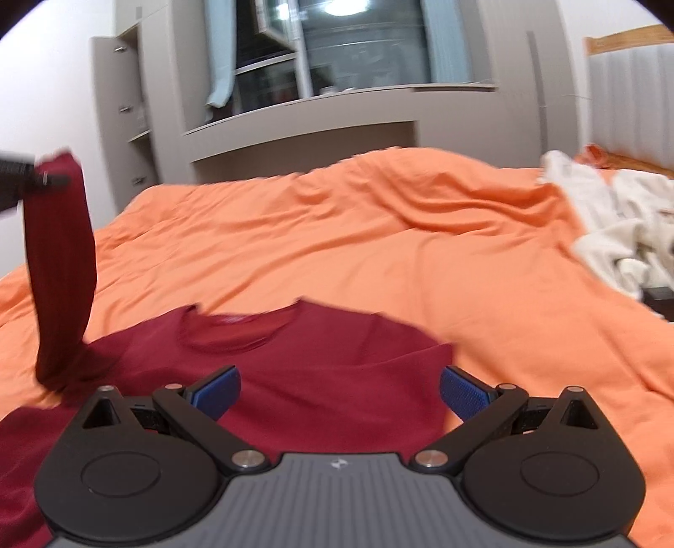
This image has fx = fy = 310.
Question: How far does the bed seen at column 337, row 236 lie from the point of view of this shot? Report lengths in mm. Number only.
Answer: 636

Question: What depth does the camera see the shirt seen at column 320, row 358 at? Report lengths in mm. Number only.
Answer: 318

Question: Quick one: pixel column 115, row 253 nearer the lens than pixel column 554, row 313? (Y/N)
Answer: N

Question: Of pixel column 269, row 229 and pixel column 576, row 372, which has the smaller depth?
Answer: pixel column 576, row 372

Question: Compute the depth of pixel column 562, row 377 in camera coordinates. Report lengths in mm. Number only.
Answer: 223

